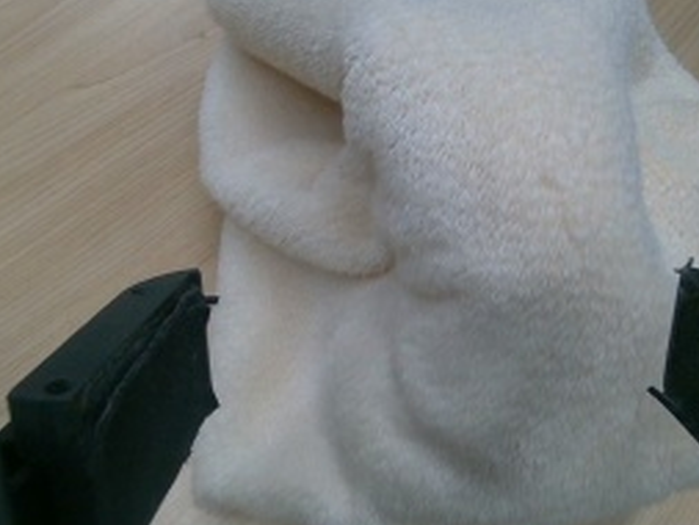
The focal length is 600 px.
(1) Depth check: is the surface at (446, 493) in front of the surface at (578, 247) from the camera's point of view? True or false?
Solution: false
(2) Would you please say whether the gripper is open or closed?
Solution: The gripper is open, with its two jaws spread apart.
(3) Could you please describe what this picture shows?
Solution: A crumpled, fluffy cream-coloured cloth lies on a pale wood-grain surface, with two dark gripper jaws at the left and right edges.
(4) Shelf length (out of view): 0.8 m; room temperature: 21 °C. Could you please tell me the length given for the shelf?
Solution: 0.8 m
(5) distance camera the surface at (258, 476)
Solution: 6.9 inches
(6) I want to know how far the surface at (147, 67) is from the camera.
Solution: 10.2 inches
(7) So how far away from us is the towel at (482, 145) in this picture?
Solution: 5.0 inches
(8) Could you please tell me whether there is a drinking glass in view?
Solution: No, there isn't.
